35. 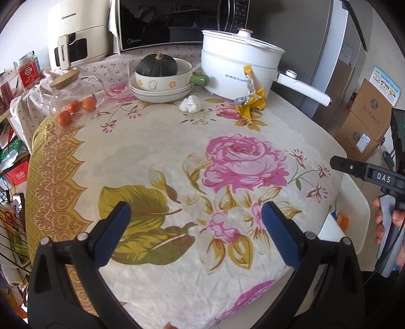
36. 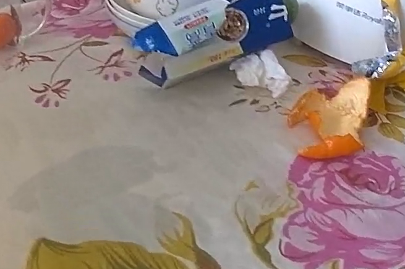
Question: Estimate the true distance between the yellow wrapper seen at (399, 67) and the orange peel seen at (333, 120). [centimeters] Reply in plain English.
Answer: The Euclidean distance from the yellow wrapper seen at (399, 67) to the orange peel seen at (333, 120) measures 10.0 centimetres.

